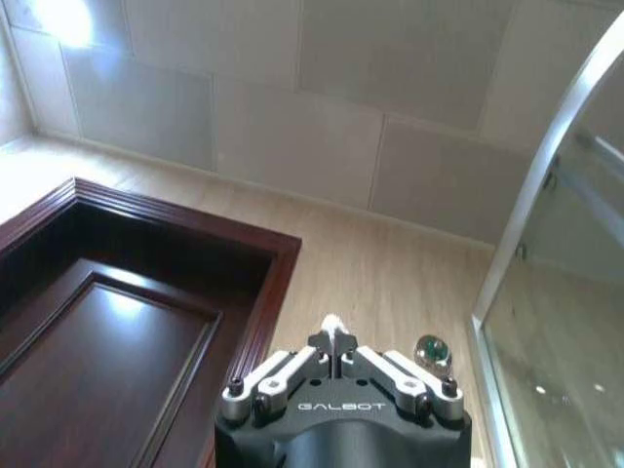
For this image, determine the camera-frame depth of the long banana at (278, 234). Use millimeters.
I don't see the long banana anywhere in the frame.

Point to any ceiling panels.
(322, 97)

